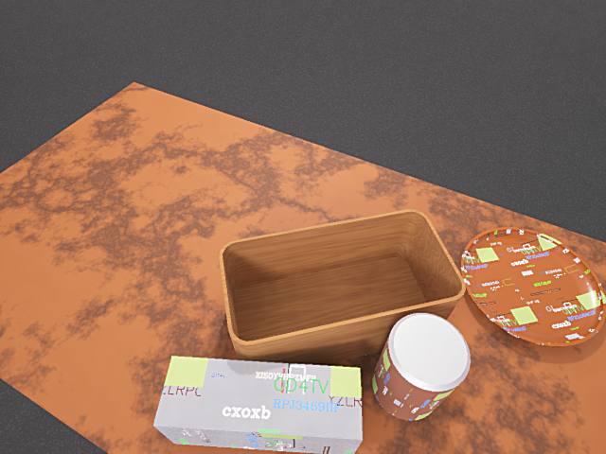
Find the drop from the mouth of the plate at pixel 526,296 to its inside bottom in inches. 0.5in
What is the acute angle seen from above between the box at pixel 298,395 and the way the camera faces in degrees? 88°
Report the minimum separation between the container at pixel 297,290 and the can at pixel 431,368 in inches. 0.3in
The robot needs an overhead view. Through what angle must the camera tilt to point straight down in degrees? 39°
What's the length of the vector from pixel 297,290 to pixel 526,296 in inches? 11.8in
